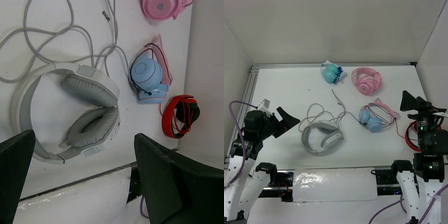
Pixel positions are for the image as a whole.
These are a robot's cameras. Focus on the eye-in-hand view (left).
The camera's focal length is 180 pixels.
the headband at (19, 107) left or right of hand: Left.
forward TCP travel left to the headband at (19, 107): 9.5 cm.
